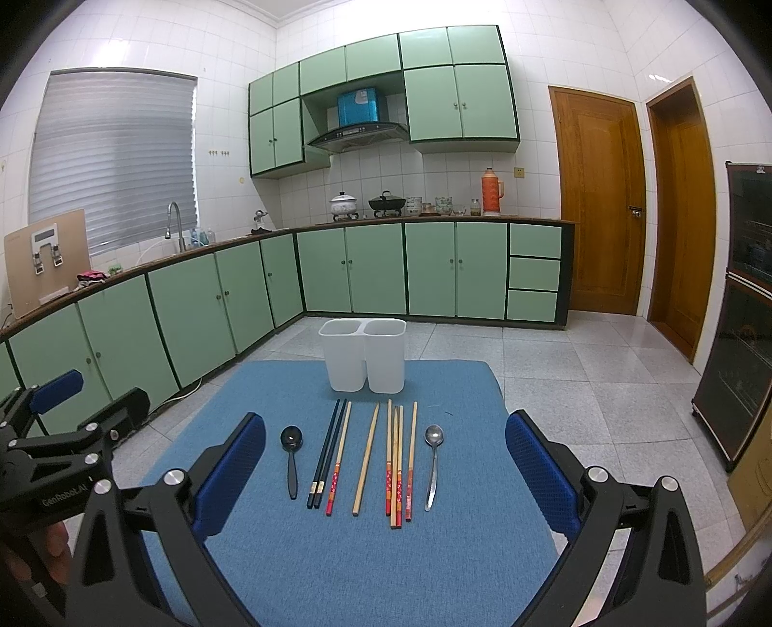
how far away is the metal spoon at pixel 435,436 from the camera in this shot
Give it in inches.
About 16.3in.
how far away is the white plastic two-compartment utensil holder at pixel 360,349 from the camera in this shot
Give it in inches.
About 19.9in.
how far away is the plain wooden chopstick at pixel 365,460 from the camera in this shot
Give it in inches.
About 14.8in.
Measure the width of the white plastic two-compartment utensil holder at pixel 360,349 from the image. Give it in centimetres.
About 14.0cm.
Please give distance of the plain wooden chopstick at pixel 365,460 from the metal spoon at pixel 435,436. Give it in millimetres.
About 109mm.
